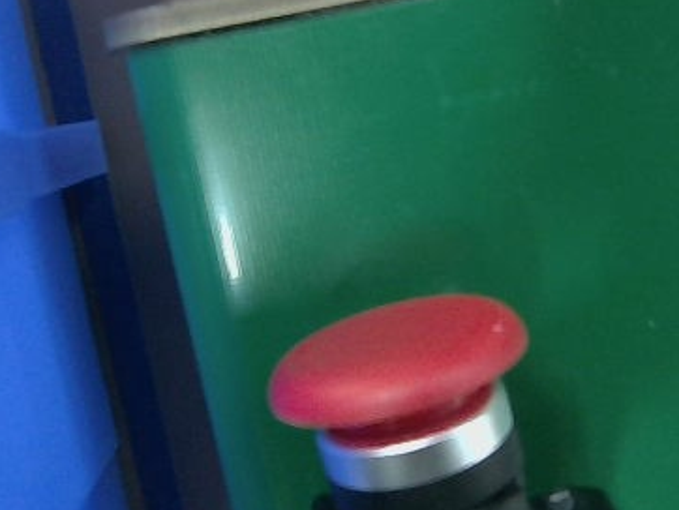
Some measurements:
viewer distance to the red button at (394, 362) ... 13.0 centimetres
